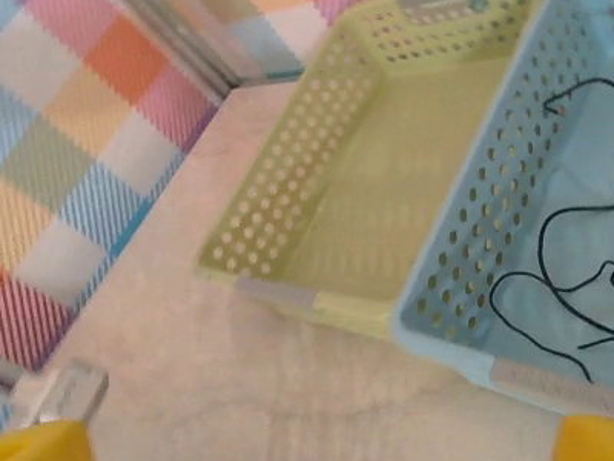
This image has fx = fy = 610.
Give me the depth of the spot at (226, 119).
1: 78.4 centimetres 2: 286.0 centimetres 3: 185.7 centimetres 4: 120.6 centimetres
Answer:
1
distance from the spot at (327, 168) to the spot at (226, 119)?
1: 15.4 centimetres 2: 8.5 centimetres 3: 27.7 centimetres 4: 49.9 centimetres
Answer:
3
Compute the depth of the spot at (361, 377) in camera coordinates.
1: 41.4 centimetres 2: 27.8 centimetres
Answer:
1
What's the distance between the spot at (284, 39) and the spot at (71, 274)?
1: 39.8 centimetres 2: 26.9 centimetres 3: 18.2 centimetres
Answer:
1
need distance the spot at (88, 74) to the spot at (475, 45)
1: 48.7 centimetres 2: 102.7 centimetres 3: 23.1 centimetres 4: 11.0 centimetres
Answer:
1
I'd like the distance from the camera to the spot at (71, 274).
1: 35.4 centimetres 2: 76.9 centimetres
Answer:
2
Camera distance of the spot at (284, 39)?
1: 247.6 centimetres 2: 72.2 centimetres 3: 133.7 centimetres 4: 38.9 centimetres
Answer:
2
